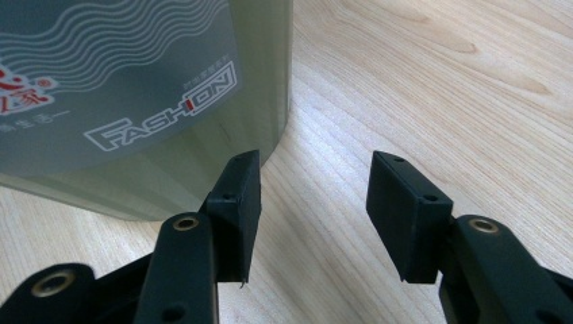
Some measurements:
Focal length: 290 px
Is distance camera to the bucket wall located at <135, 101> smaller than 100 mm? Reply YES or NO.
YES
From this vantage point, how far off is pixel <123, 127>? [millimeters] Just the number.
82
depth from camera for pixel <273, 22>
[millimeters] Just the number.
100
Next, the distance between pixel <215, 218> and the bucket wall located at <135, 101>. [millimeters] Just the number.
37
How far is pixel <276, 49> from me, looking through this camera? [millimeters] Just the number.
113
How far from pixel <175, 111> is pixel <438, 307>? [millimeters] Just the number.
140
Can you tell how far pixel <175, 111> is from the camera? [millimeters] Just the number.
88
